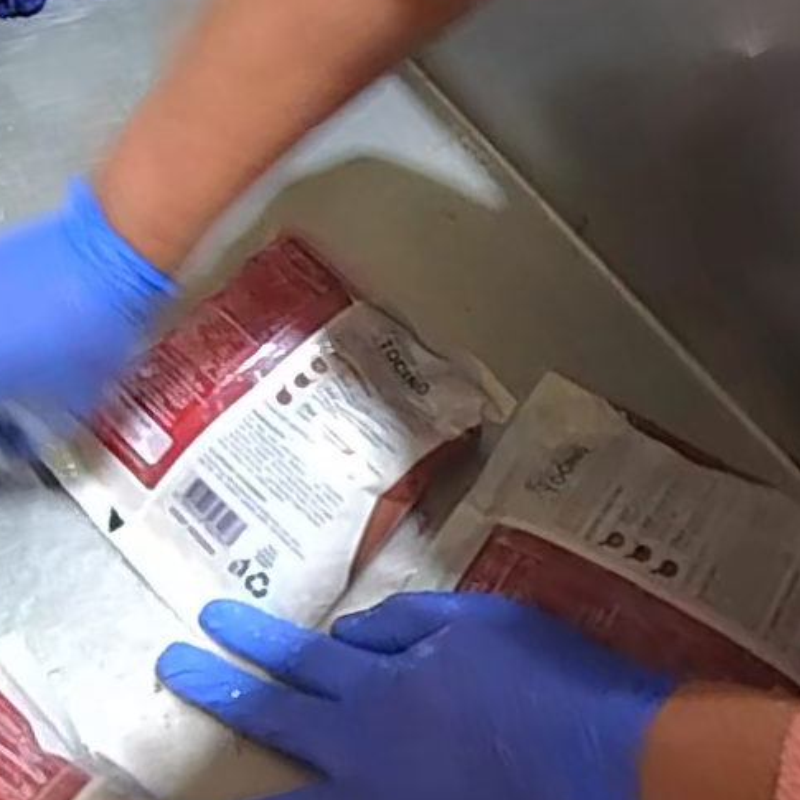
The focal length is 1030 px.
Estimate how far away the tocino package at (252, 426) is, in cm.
43.6
